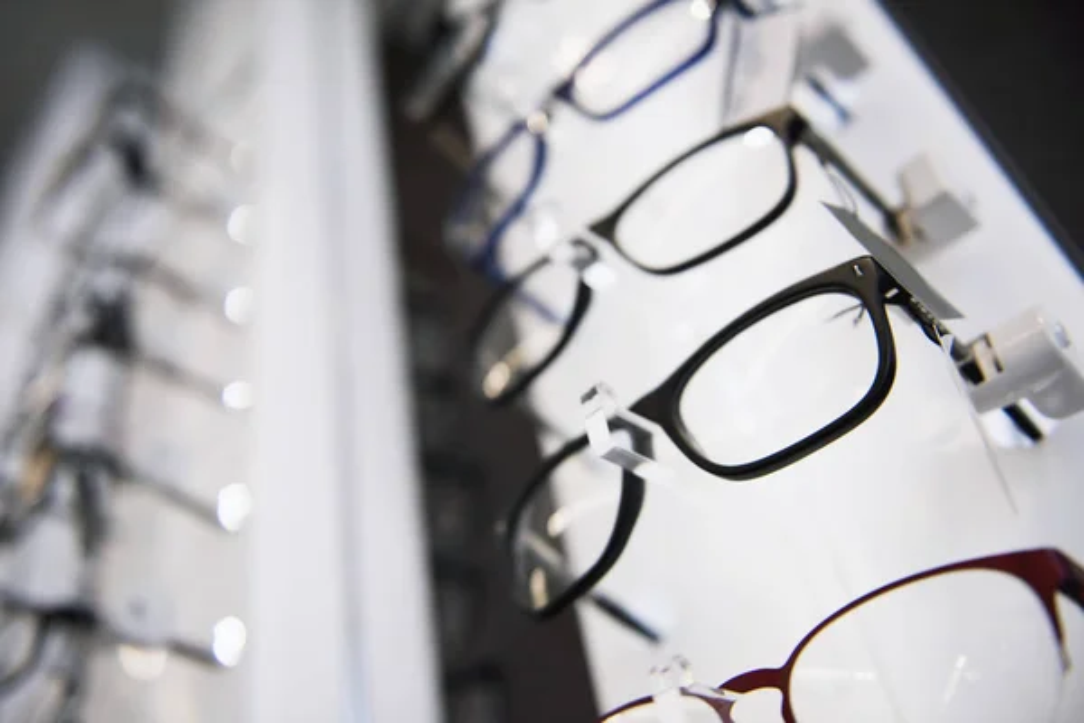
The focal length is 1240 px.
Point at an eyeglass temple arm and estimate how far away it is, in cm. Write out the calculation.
Location: (963, 360)
Edge pixels: (898, 293), (1041, 440)
Apparent size = √((1041 − 898)² + (440 − 293)²) = 205 px
Real size ≈ 4.5 cm
Distance from the camera = focal length × real size ÷ apparent size = 1240 × 4.5 ÷ 205 = 27.2 cm
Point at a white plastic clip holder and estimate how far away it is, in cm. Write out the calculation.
Location: (613, 438)
Edge pixels: (586, 393), (656, 479)
Apparent size = √((656 − 586)² + (479 − 393)²) = 111 px
Real size ≈ 2.7 cm
Distance from the camera = focal length × real size ÷ apparent size = 1240 × 2.7 ÷ 111 = 30.2 cm
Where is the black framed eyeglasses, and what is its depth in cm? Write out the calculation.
Location: (728, 416)
Edge pixels: (512, 557), (913, 297)
Apparent size = √((913 − 512)² + (557 − 297)²) = 478 px
Real size ≈ 11.4 cm
Distance from the camera = focal length × real size ÷ apparent size = 1240 × 11.4 ÷ 478 = 29.6 cm
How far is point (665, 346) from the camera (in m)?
0.349
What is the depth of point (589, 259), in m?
0.366
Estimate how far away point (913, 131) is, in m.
0.341
